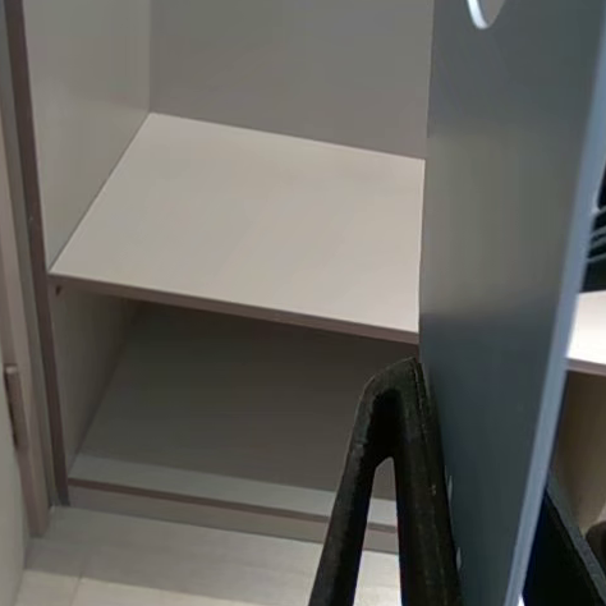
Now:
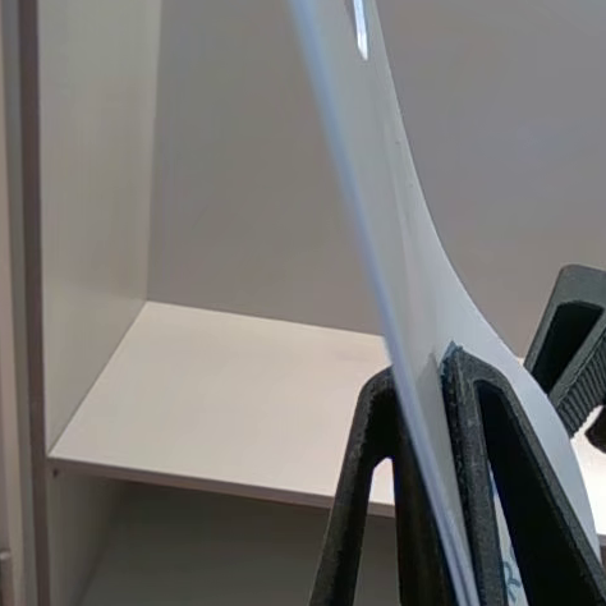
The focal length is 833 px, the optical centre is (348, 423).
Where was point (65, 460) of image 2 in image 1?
[68, 277]
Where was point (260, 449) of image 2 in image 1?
[263, 270]
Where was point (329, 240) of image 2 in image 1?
[340, 48]
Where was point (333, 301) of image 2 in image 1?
[344, 115]
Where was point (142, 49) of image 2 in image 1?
out of view
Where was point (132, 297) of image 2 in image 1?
[134, 107]
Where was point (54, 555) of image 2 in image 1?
[63, 371]
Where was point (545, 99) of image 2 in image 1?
out of view
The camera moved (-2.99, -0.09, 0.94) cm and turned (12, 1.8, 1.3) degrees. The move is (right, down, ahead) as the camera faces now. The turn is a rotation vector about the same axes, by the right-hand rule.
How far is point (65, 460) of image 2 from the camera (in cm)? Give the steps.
In image 1: (68, 277)
Lens distortion: small
Corrected for the turn = (68, 277) rotated by (-12, -1.8, -1.3) degrees = (41, 459)
Parallax in x = 41 - 65 = -24 px
Pixels from centre = 41 - 348 = -307 px
Depth = (focal length * move right - pixels from centre * move ahead) / parallax = (833 * (-2.99) - (-307) * 0.94) / (-24) = (-2490.67 - (-288.58)) / (-24) = -2202.09 / (-24) = 91.8 cm
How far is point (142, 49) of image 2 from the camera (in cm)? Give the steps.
In image 1: out of view, so can't triangulate
Depth by eye ≈ 106.8 cm
